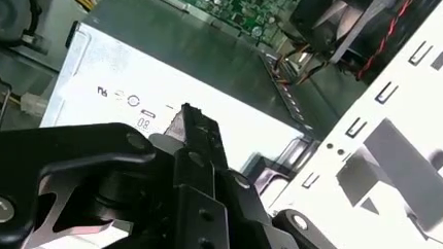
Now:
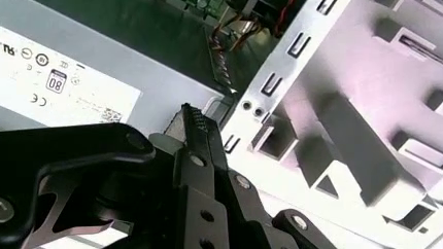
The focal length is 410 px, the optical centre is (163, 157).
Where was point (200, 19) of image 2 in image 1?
[254, 46]
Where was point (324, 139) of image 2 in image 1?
[367, 161]
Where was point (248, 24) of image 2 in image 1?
[305, 55]
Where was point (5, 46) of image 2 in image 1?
[99, 88]
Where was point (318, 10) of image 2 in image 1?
[409, 62]
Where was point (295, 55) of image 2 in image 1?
[381, 101]
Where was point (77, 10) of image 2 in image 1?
[166, 53]
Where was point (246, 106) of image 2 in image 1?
[329, 146]
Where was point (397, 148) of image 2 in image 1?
[438, 169]
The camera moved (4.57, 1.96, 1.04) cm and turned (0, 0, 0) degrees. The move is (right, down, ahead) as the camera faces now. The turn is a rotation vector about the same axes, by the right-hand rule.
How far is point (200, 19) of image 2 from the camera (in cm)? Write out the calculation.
In image 1: (254, 46)
Lens distortion: small
Without the rotation = (254, 46) rotated by (0, 0, 0) degrees = (254, 46)
Shift in x = 254 - 200 = 54 px
Pixels from centre = 254 - 163 = 91 px
Depth = (focal length · move right - pixels from centre · move ahead) / shift = (410 · 4.57 - 91 · 1.04) / 54 = (1873.7 - 94.64) / 54 = 1779.06 / 54 = 32.9 cm
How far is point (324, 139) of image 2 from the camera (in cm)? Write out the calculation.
In image 1: (367, 161)
Lens distortion: small
Without the rotation = (367, 161) rotated by (0, 0, 0) degrees = (367, 161)
Shift in x = 367 - 324 = 43 px
Pixels from centre = 367 - 163 = 204 px
Depth = (focal length · move right - pixels from centre · move ahead) / shift = (410 · 4.57 - 204 · 1.04) / 43 = (1873.7 - 212.16) / 43 = 1661.54 / 43 = 38.6 cm
